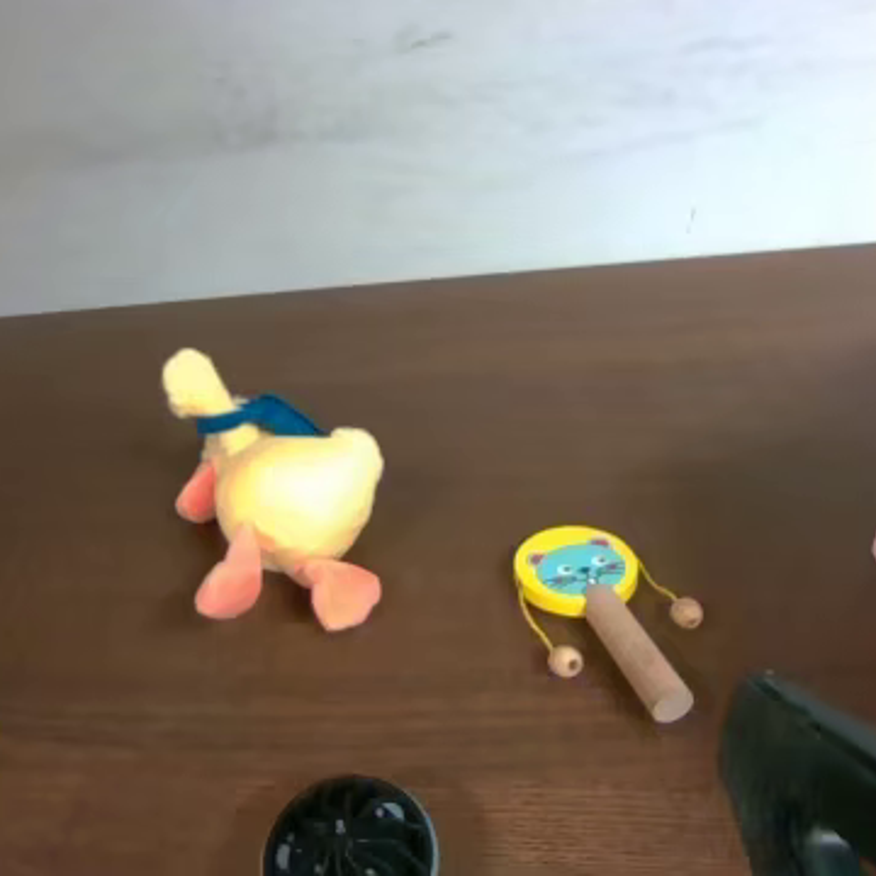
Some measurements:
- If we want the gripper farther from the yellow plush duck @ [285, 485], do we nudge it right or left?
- right
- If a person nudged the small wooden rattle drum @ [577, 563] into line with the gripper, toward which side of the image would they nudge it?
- left
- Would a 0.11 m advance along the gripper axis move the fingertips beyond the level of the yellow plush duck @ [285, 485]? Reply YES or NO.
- NO
